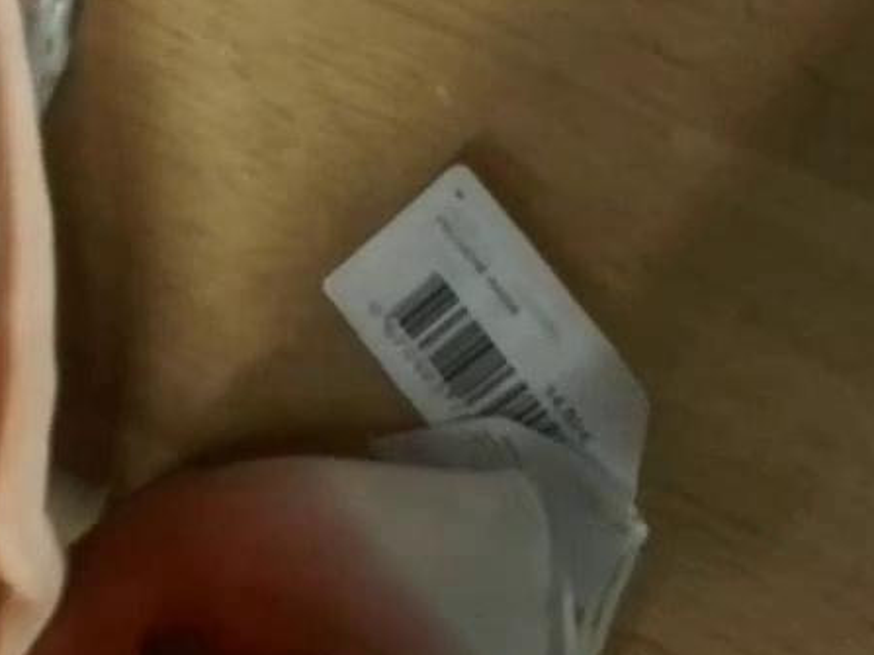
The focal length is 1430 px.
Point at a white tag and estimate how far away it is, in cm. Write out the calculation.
Position in the image: (470, 323)
Edge pixels: (426, 419), (573, 303)
Apparent size = sqrt((573 - 426)^2 + (419 - 303)^2) = 187 px
Physical size: about 2.7 cm
Distance from the camera = focal length * physical size / apparent size = 1430 * 2.7 / 187 = 20.6 cm
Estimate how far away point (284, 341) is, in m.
0.21
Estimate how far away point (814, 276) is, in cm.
20.1
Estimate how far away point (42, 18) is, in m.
0.19
